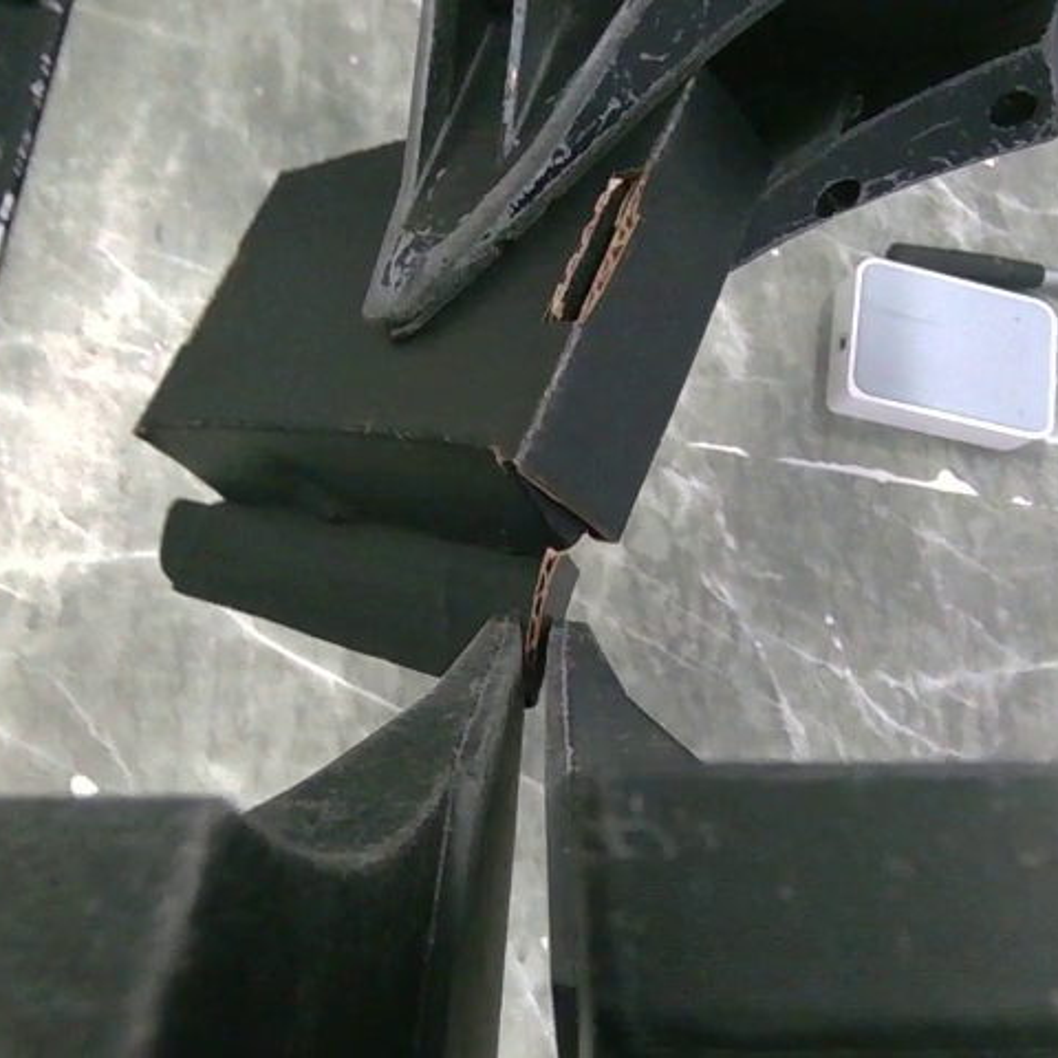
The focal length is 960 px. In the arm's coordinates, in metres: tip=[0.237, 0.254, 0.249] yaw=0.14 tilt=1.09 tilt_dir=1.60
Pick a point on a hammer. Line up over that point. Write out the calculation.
Hammer: at (1008, 274)
Going straight down, the gripper lands at: (433, 694)
Offset right in the picture ≈ 0.267 m
Offset up in the picture ≈ 0.201 m
Picture right, in the arm's axes = (cos(yaw), sin(yaw)) = (cos(0.14), sin(0.14)) = (0.990, 0.140)
Picture up, in the arm's axes = (-sin(yaw), cos(yaw)) = (-0.140, 0.990)
Move = offset right × picture right + offset up × picture up = 0.267 × (0.990, 0.140) + 0.201 × (-0.140, 0.990) = (0.236, 0.236) m
Target = tip + move = (0.237, 0.254) + (0.236, 0.236) = (0.473, 0.490) m
Distance to move = √(0.236² + 0.236²) = 0.334 m
Lined up before the move (within 0.02 m)? 0.334 ≥ 0.02, so no
